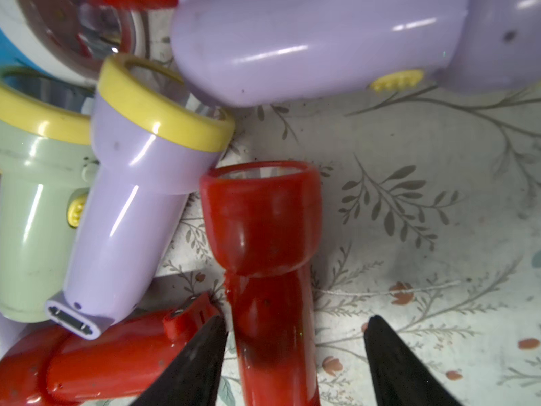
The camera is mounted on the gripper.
State the up/down offset of the red flashlight at column 262, row 199 from the gripper's pointing line in the gripper's own frame. Measure in centimetres. No need to be exact. Reply in plain English.

It's 6cm up.

What's the depth to the red flashlight at column 262, row 199? Measure in centimetres. No need to be exact. Reply in plain English.

Roughly 7cm.

Say whether the arm needs to shift left or right to align with the red flashlight at column 262, row 199. Reply in plain English.

Left for the red flashlight at column 262, row 199.

